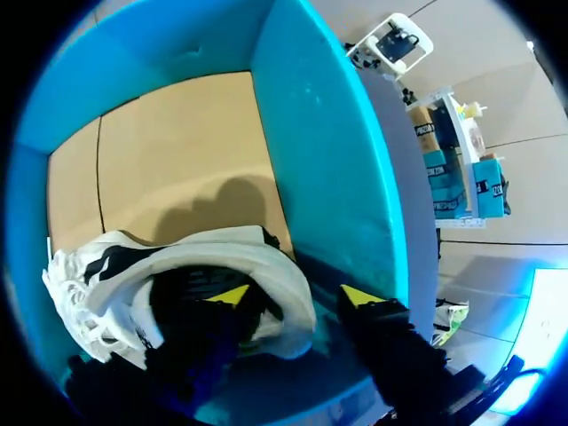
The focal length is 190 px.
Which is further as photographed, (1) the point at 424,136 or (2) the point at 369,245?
(1) the point at 424,136

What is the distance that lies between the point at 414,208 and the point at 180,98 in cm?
39.2

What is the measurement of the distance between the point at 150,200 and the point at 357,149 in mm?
186

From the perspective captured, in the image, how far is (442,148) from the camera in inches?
31.61

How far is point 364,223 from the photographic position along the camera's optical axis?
0.089m

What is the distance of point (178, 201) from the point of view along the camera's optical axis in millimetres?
156

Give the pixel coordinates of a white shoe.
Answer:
(187,267)

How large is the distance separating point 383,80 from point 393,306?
0.419 m

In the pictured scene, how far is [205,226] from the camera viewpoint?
0.166 meters

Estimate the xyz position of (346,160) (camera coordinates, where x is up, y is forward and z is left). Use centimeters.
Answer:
(2.9, 8.8, -2.5)

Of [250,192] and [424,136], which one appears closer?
[250,192]

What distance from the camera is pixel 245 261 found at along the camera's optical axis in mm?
88

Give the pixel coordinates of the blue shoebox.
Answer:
(328, 151)

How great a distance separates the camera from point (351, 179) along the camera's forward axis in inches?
3.49

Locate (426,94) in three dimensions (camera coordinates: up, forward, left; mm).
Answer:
(1387, 1366, -1454)

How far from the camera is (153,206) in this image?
0.146m

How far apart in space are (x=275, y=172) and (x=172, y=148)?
0.114 meters

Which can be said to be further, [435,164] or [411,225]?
[435,164]

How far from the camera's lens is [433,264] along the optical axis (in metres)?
0.322
